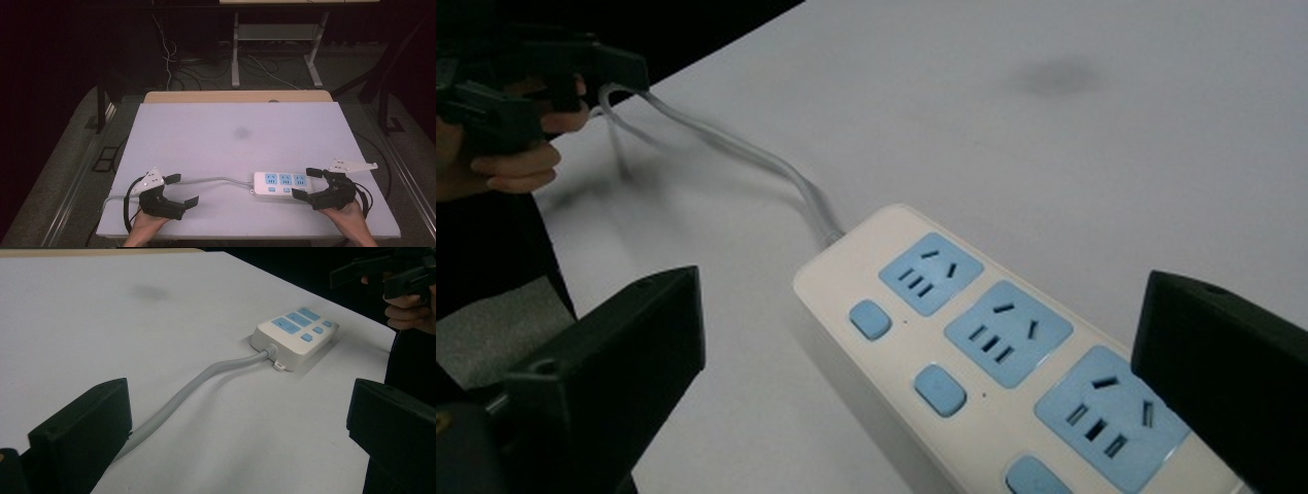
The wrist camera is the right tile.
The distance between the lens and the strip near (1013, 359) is 154 millimetres.
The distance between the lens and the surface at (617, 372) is 65 millimetres.
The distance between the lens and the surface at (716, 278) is 270 millimetres.
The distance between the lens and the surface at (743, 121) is 403 millimetres.
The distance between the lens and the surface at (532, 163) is 320 millimetres.
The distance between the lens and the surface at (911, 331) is 173 millimetres.
